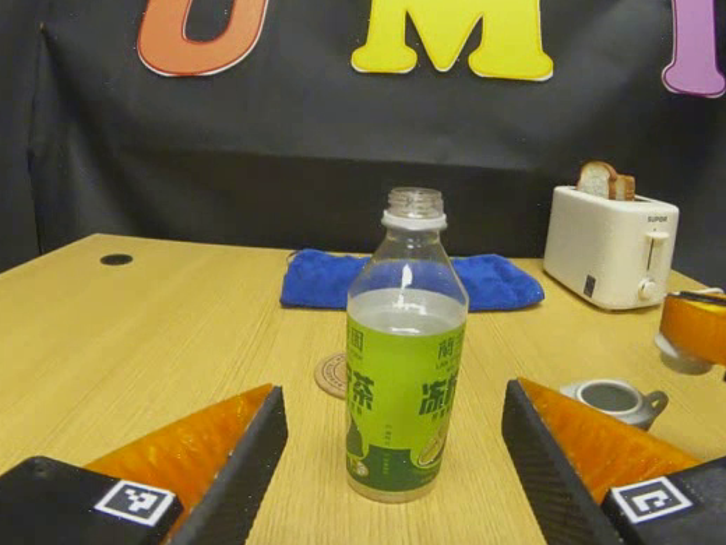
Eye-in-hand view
Prompt: Project the centers of the bottle at (x=404, y=371) and the teapot onto the image's horizontal axis. Which end of the resulting interval, left or right, comes from the teapot?
Options: right | left
Response: right

Prompt: If I poke the teapot on its right side, will it slide toward the centre of the photo?
Options: no | yes
Response: yes

